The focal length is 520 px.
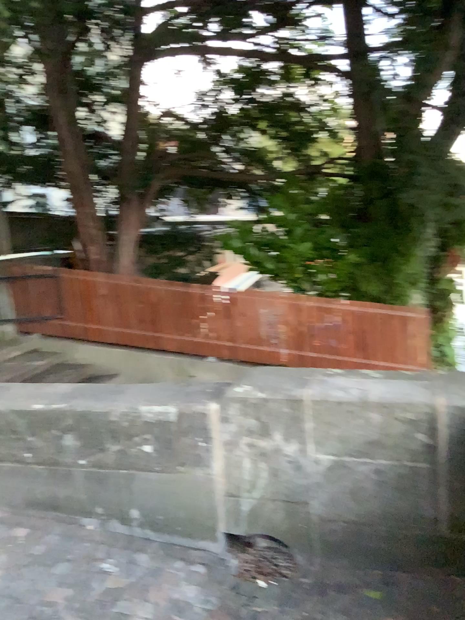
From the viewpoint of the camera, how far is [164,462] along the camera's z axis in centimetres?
258

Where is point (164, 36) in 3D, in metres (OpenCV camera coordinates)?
(-0.48, -1.91, 3.69)

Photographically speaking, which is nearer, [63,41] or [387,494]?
[387,494]

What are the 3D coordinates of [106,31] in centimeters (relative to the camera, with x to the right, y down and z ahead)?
(-94, -204, 387)

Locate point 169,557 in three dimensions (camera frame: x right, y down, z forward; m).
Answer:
(-0.30, 1.23, 2.49)

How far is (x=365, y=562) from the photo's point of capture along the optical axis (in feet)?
7.47

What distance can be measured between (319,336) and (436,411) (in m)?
0.75

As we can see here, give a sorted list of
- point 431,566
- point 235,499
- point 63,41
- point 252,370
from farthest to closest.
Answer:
point 63,41 > point 252,370 > point 235,499 > point 431,566

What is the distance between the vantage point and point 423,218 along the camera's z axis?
3.57 meters

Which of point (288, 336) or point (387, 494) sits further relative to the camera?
point (288, 336)

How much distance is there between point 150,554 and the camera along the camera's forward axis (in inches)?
98.9

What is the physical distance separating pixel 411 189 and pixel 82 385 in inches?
105

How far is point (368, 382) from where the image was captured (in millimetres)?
2266

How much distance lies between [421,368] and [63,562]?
76.6 inches

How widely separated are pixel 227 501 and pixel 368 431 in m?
0.78

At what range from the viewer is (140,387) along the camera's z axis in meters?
2.94

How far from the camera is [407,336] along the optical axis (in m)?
2.57

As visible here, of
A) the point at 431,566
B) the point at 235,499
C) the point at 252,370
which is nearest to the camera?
the point at 431,566

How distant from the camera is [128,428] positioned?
262cm

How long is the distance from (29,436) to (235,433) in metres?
1.18

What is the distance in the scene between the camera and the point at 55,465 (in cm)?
279

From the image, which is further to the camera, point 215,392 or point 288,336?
point 288,336

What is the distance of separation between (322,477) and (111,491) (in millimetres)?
1116
